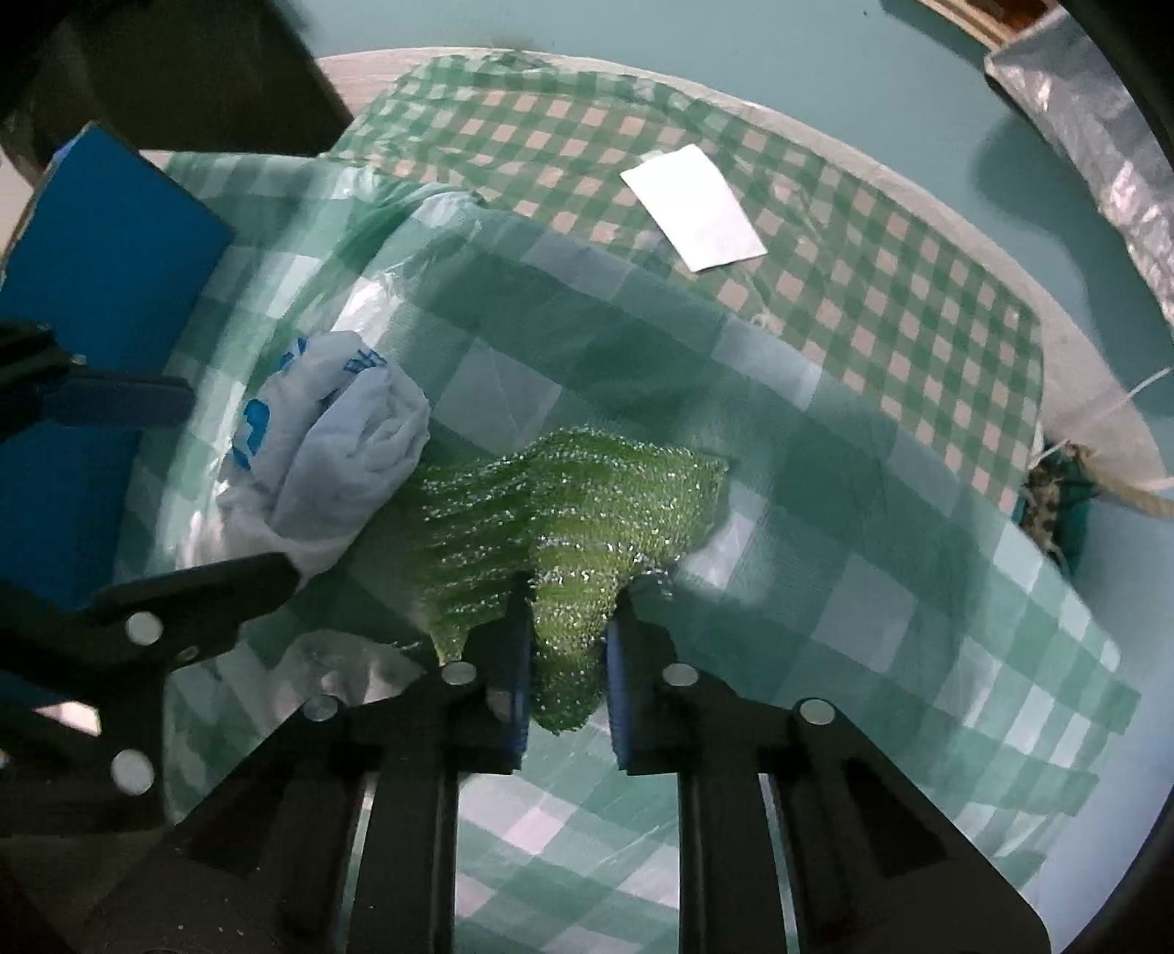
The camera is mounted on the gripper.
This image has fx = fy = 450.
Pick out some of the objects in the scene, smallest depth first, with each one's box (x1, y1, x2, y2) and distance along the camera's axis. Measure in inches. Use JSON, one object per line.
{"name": "white plastic bag", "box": [190, 331, 429, 583], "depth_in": 3.7}
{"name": "white paper piece", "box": [621, 145, 766, 272], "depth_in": 18.6}

